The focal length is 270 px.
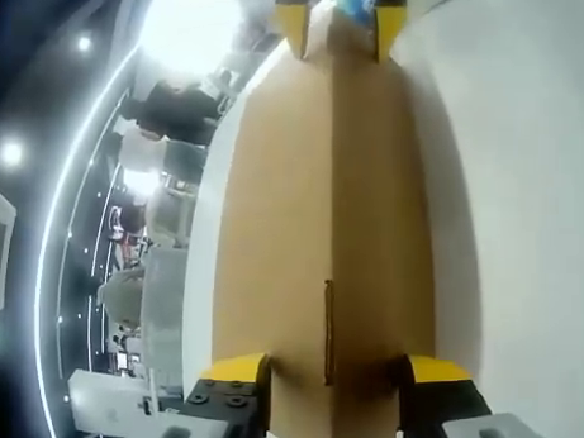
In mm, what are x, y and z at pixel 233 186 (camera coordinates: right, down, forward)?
(-46, -26, 207)

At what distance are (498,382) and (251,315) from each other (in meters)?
0.146

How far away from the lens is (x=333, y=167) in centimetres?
11.6

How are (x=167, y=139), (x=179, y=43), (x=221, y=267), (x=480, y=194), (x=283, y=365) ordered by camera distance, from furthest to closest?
(x=179, y=43) → (x=167, y=139) → (x=221, y=267) → (x=480, y=194) → (x=283, y=365)

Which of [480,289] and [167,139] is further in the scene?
[167,139]

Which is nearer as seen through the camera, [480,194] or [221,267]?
[480,194]

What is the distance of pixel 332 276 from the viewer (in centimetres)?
9.9

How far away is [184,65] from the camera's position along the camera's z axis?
109.52 inches

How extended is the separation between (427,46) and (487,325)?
24.9 centimetres

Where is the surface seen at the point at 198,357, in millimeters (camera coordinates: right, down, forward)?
(-258, 352, 605)

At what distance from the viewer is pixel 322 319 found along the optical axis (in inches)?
3.75

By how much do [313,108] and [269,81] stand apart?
0.109 m

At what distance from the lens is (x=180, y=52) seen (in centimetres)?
273.1

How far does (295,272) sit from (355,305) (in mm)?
29

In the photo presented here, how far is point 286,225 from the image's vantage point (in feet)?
0.423

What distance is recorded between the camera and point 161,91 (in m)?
2.344

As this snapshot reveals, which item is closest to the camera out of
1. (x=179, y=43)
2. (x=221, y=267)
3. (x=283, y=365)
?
(x=283, y=365)

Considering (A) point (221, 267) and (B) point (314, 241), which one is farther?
(A) point (221, 267)

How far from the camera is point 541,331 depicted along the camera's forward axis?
8.3 cm

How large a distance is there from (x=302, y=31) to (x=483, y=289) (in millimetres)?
200

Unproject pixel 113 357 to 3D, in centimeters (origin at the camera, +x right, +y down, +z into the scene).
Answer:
(-359.9, 251.2, 382.3)

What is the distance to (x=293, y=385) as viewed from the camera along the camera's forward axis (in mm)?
98

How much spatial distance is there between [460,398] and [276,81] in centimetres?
23.5
